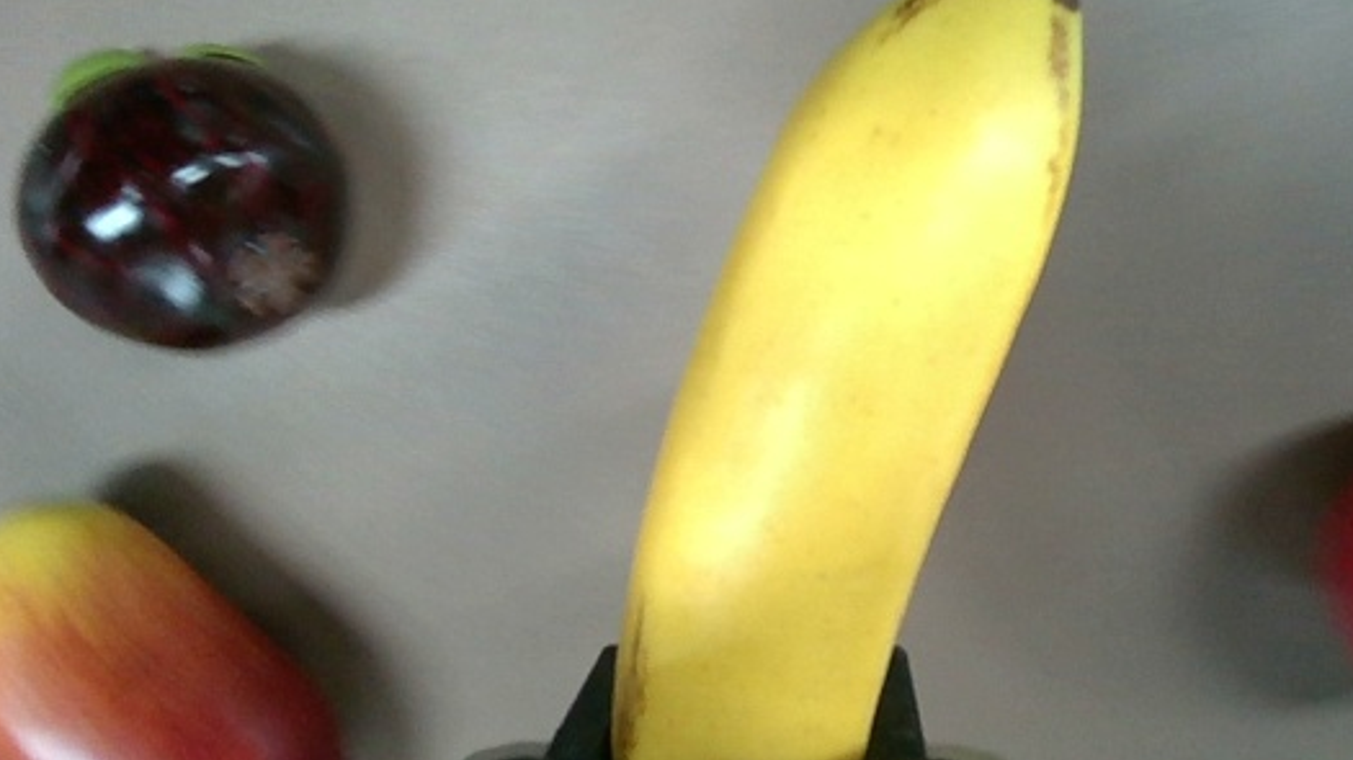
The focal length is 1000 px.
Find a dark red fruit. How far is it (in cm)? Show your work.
Location: (179, 199)
Edge pixels: (179, 55), (179, 349)
Apparent span = 349 - 55 = 294 px
Actual span ~ 5.8 cm
Depth = focal length * actual span / apparent span = 1000 * 5.8 / 294 = 19.7 cm
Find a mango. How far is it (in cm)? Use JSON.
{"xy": [122, 699], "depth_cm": 21.6}
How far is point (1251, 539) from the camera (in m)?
0.26
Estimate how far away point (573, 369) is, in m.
0.25
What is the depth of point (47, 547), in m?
0.22
